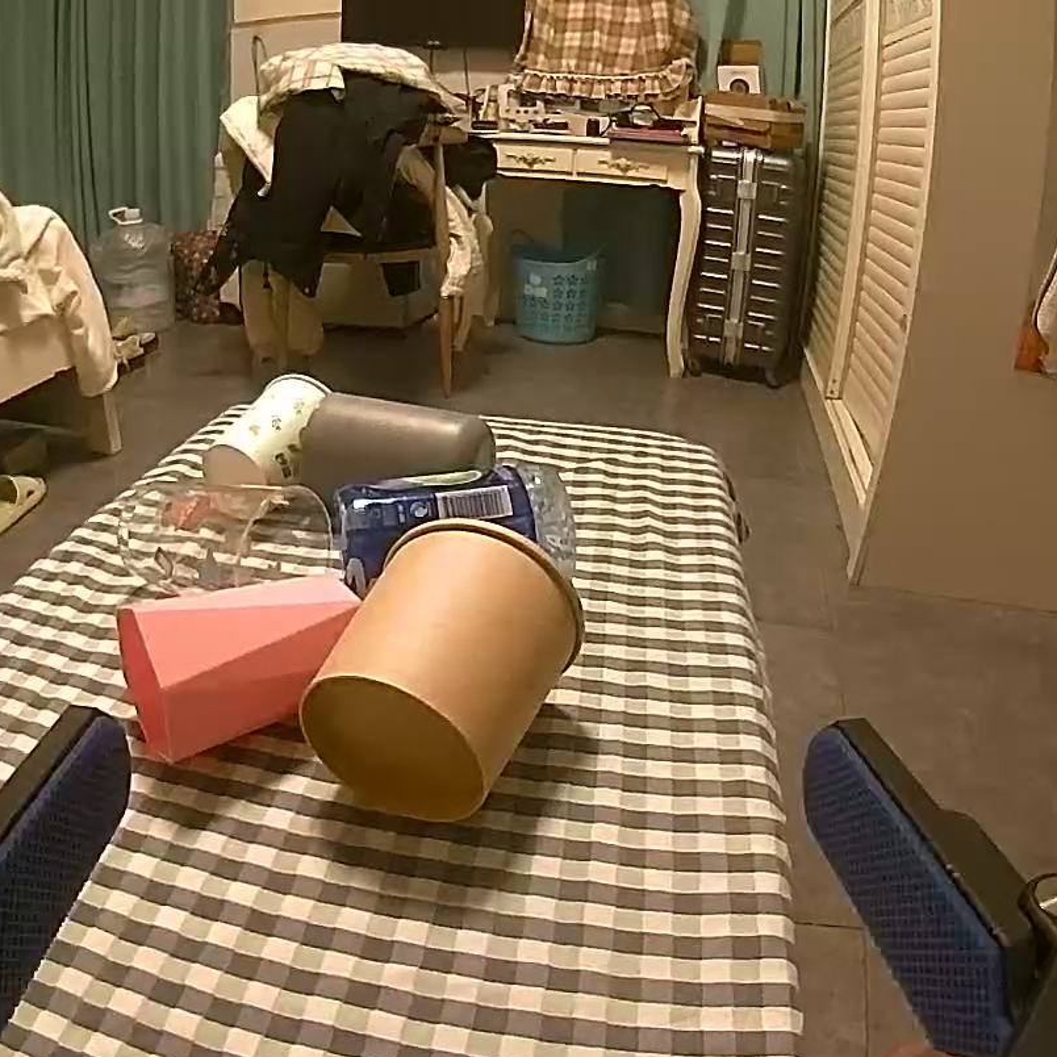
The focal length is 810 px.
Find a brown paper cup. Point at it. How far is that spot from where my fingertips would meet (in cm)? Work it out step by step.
Where the fingertips would meet: pixel (478, 706), depth ≈ 12.9 cm
Brown paper cup: pixel (430, 689), depth ≈ 25.5 cm
Forward = object depth - fingertip depth = 25.5 - 12.9 = 12.6 cm
Right of the fingertips ≈ -1.4 cm
Down from the fingertips ≈ 3.0 cm
Straight-line distance = √(forward² + right² + down²) = √(12.6² + (-1.4)² + 3.0²) = 13.0 cm
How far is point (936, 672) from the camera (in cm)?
114.2
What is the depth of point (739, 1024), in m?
0.202
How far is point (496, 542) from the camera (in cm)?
31.2
